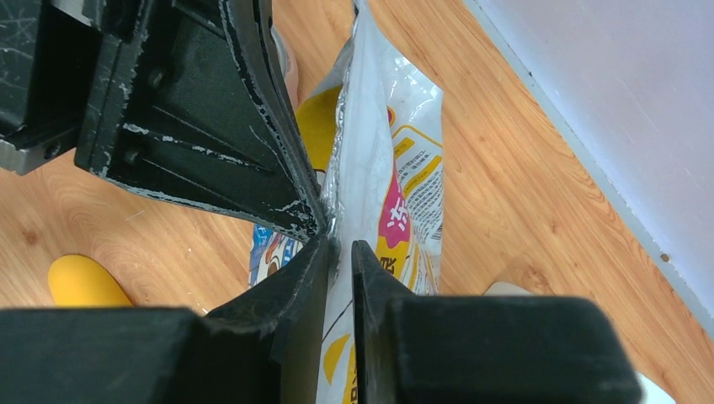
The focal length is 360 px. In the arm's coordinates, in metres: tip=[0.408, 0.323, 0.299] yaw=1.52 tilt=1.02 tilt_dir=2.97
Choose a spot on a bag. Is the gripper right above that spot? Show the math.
Bag: pixel (370, 113)
Spot straight below the gripper: (308, 247)
Offset right in the image: about 0.017 m
Offset up in the image: about 0.062 m
Image right, in the arm's axes = (cos(yaw), sin(yaw)) = (cos(1.52), sin(1.52)) = (0.051, 0.999)
Image up, in the arm's axes = (-sin(yaw), cos(yaw)) = (-0.999, 0.051)
Move = offset right * image right + offset up * image up = 0.017 * (0.051, 0.999) + 0.062 * (-0.999, 0.051) = (-0.061, 0.020) m
Target = tip + move = (0.408, 0.323) + (-0.061, 0.020) = (0.347, 0.343) m
Length of the move = sqrt((-0.061)^2 + 0.020^2) = 0.064 m
Lined up (within 0.02 m)? 0.064 >= 0.02, so no
